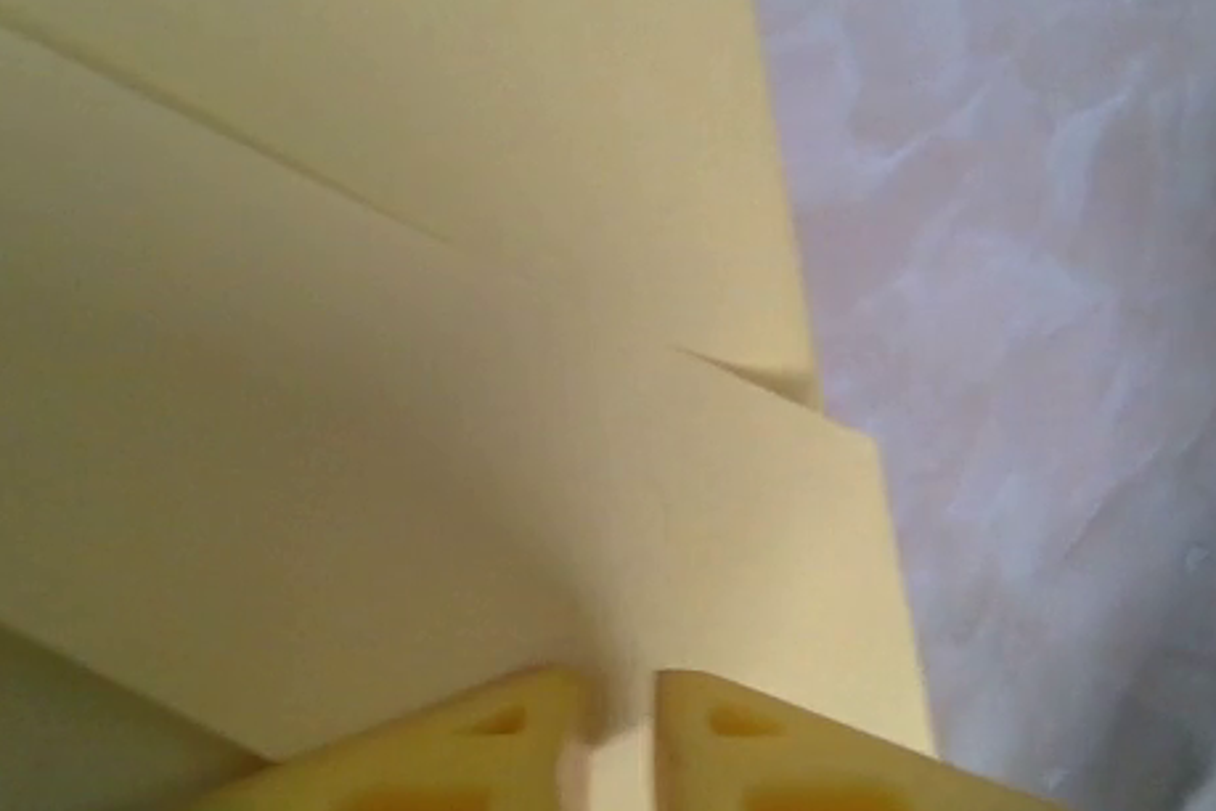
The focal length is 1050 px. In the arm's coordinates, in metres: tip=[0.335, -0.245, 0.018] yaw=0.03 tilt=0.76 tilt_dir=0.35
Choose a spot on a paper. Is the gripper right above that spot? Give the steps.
Paper: pixel (496, 33)
Where the gripper would land: (596, 709)
Error right in the picture ~ -0.010 m
Error up in the picture ~ 0.059 m
Picture right, in the arm's axes = (cos(yaw), sin(yaw)) = (cos(0.03), sin(0.03)) = (1.000, 0.030)
Picture up, in the arm's axes = (-sin(yaw), cos(yaw)) = (-0.030, 1.000)
Move = error right * picture right + error up * picture up = -0.010 * (1.000, 0.030) + 0.059 * (-0.030, 1.000) = (-0.012, 0.059) m
Goal = tip + move = (0.335, -0.245) + (-0.012, 0.059) = (0.323, -0.186) m
Length of the move = sqrt((-0.012)**2 + 0.059**2) = 0.060 m
Lined up (within 0.02 m)? 0.060 >= 0.02, so no
